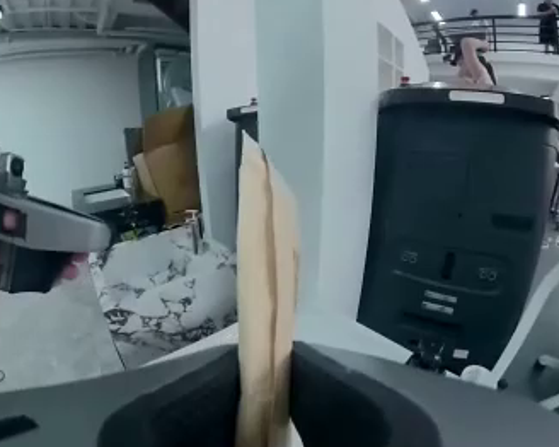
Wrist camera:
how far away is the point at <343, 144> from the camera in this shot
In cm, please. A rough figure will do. Approx. 55 cm
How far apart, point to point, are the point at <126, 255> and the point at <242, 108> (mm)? Approx. 768 mm
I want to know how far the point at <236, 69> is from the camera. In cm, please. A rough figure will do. Approx. 131 cm
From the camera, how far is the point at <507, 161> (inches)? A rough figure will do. Approx. 20 in
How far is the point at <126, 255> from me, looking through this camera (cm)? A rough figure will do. Approx. 94 cm
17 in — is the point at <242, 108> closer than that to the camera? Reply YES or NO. NO
